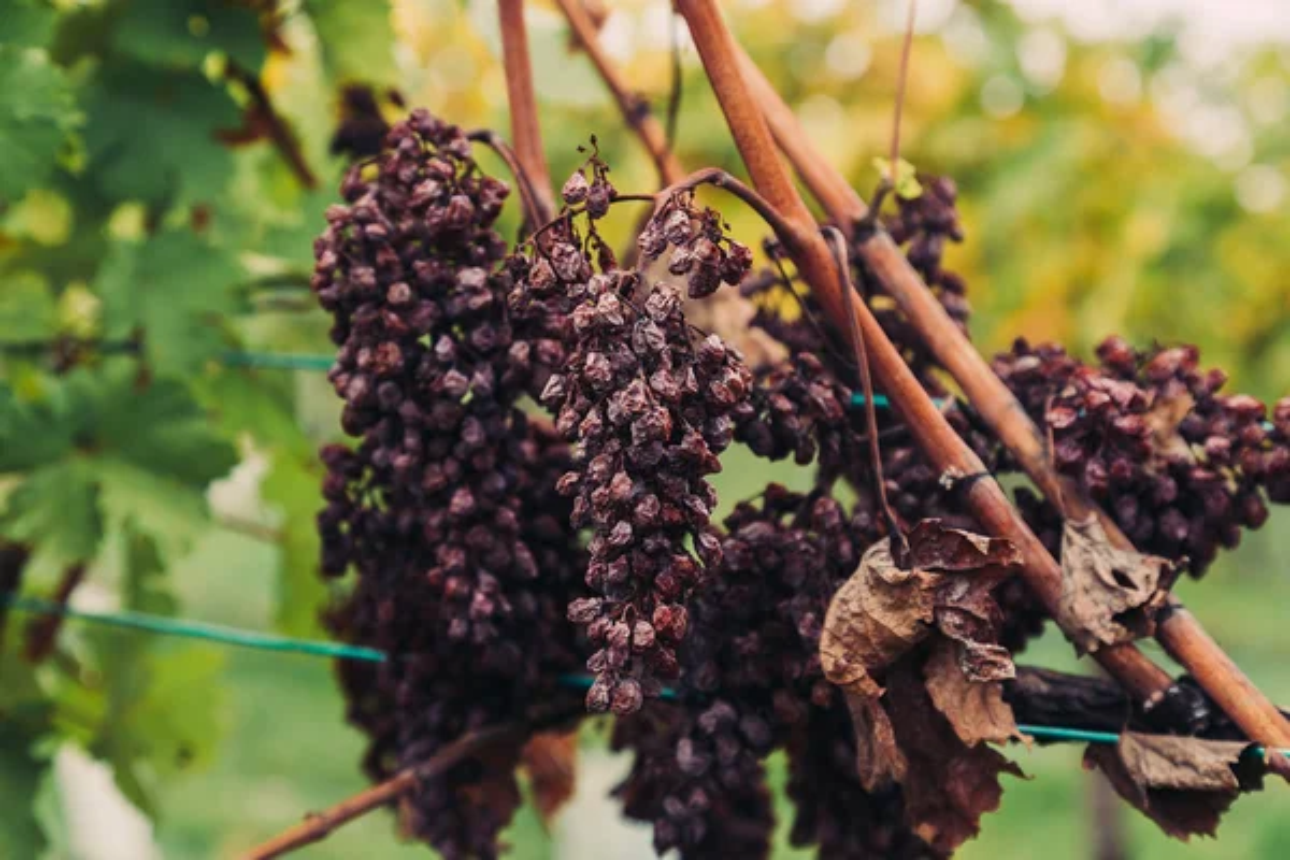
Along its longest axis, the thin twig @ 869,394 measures 11.1 cm.
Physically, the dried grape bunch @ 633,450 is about 16.3 cm in length.
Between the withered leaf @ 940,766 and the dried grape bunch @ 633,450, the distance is 16.5 cm.
